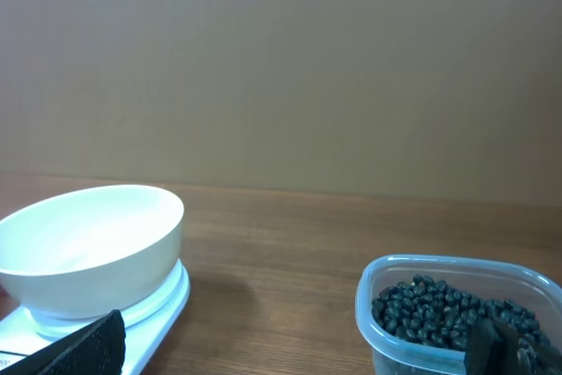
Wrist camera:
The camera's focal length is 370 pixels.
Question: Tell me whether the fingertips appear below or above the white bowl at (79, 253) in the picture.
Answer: Below

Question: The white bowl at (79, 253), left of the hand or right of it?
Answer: Left

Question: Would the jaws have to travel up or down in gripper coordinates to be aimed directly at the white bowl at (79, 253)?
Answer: Down

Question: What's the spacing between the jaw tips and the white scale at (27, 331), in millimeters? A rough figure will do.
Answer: 337 millimetres

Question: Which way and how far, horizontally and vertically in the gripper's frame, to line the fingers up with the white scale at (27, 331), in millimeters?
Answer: 242 millimetres left, 164 millimetres down

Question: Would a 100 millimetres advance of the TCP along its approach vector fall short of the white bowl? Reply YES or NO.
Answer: YES

